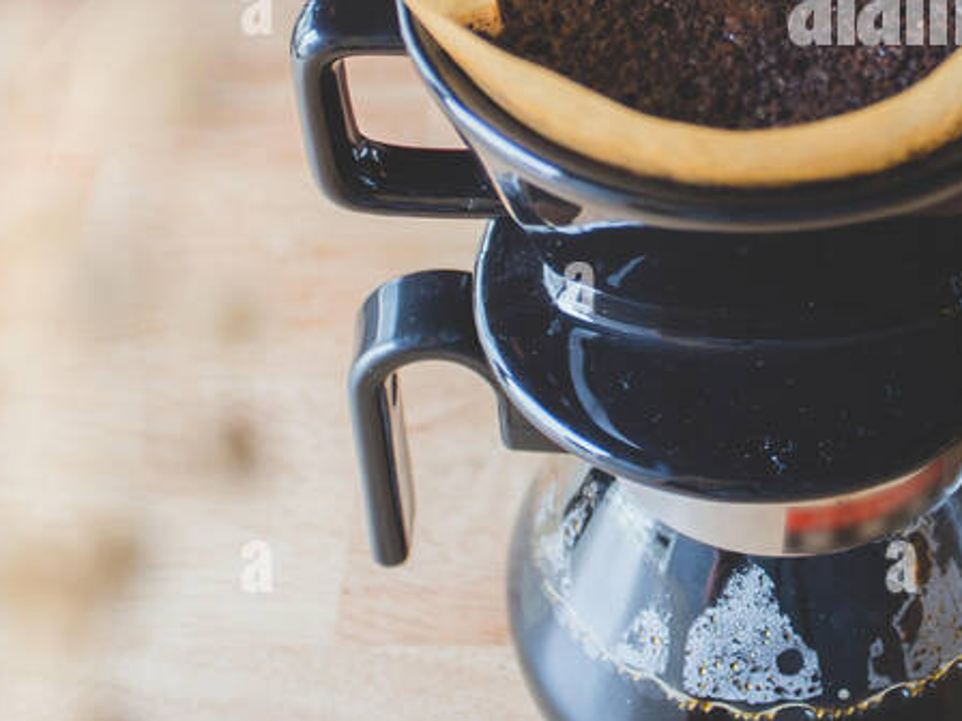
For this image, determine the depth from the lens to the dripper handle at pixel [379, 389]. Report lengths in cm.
about 55 cm
